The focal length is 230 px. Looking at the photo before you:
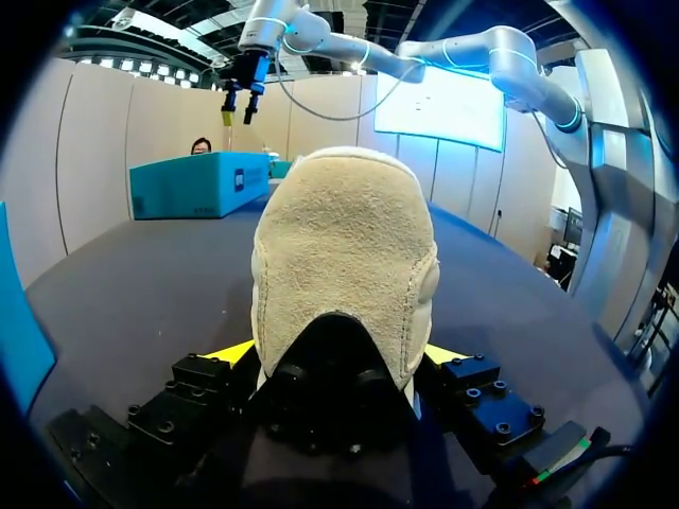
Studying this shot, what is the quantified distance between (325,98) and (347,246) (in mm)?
2548

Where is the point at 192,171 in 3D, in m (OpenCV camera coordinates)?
(-0.301, -0.185, 0.370)

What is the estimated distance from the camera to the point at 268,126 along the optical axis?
7.208ft

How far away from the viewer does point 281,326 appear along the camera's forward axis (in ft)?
0.236

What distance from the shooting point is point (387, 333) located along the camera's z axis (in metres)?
0.071

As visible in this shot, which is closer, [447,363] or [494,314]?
[447,363]

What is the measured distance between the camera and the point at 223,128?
223.3cm

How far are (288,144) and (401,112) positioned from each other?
1.330 m

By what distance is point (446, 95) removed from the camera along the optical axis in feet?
4.003

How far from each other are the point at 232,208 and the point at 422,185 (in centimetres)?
202.5

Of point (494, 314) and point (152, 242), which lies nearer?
point (494, 314)

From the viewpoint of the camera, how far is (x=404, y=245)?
0.072 m

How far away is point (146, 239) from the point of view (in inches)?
11.68

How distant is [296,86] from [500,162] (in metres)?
2.389

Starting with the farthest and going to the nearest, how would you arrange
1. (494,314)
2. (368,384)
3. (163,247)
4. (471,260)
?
(471,260) > (163,247) > (494,314) > (368,384)

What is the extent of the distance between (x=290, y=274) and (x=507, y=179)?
8.780ft

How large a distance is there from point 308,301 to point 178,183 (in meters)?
0.490

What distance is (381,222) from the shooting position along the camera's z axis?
7.0cm

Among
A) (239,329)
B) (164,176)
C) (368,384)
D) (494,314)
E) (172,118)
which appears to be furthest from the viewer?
(172,118)

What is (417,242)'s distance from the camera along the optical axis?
0.072m

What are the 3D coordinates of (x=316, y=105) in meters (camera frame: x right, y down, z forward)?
(-0.223, -1.666, 2.000)

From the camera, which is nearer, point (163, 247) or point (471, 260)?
point (163, 247)

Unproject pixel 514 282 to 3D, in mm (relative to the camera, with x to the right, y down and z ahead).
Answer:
(263, 34, 257)
